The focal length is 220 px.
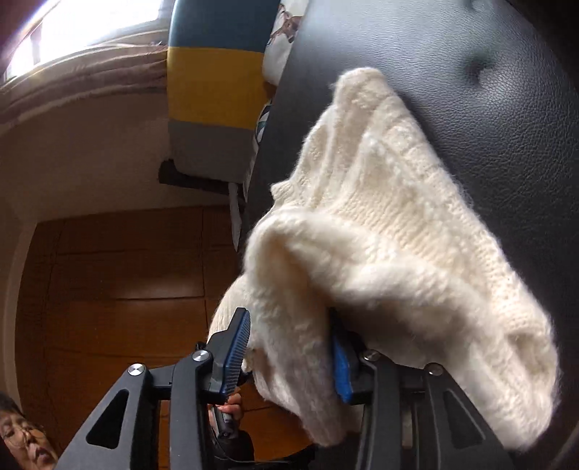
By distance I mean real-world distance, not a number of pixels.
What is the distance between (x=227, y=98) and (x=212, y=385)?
100.7 cm

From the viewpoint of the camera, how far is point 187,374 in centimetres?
6.3

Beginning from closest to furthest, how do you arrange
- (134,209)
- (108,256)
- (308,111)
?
(308,111)
(108,256)
(134,209)

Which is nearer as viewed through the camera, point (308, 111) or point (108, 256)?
point (308, 111)

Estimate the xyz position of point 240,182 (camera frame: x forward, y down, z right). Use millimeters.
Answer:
(1223, -403, -254)

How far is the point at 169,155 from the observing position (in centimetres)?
121.3

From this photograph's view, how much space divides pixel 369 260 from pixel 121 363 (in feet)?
5.14

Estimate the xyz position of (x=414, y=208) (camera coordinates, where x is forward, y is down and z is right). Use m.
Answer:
(0.092, -0.021, 0.062)

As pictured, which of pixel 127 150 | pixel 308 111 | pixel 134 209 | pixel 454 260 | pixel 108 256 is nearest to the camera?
pixel 454 260

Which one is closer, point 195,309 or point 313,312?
point 313,312

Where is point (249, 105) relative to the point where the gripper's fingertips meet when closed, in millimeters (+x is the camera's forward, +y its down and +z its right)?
(660, -666, -152)

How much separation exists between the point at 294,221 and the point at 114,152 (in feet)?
5.18

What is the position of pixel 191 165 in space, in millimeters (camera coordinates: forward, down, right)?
(1114, -494, -526)

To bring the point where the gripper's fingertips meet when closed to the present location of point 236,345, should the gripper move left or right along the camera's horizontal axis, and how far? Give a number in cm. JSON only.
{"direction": "left", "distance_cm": 2.2}

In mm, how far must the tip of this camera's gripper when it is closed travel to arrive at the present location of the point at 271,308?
27

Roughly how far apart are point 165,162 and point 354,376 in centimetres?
152.3

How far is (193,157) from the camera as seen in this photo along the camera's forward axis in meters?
1.06

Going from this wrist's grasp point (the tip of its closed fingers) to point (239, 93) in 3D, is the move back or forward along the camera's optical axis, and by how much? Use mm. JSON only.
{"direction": "forward", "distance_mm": 608}

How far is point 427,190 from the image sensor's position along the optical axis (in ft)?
0.29

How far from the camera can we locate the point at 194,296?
1.38 meters

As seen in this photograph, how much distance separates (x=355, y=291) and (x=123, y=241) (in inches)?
71.09

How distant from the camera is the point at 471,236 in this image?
73 millimetres

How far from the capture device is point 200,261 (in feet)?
4.98

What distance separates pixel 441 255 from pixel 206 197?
5.870ft

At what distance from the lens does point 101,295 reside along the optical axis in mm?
1140

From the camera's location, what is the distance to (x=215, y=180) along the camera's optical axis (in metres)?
1.25
